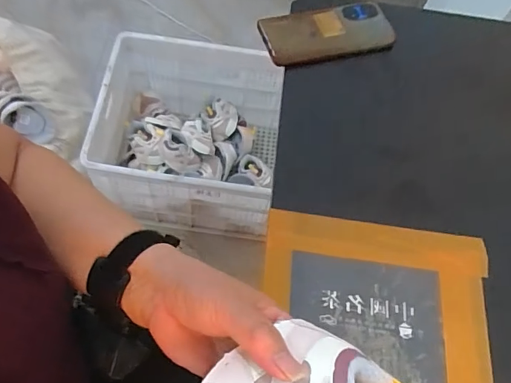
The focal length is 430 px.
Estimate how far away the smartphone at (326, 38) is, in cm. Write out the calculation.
Edges: (264, 43), (389, 22)
Actual span parallel to the image plane: about 16.0 cm
Apparent span = sqrt((389 - 264)^2 + (43 - 22)^2) = 127 px
Depth = focal length * actual span / apparent span = 430 * 16.0 / 127 = 54.2 cm
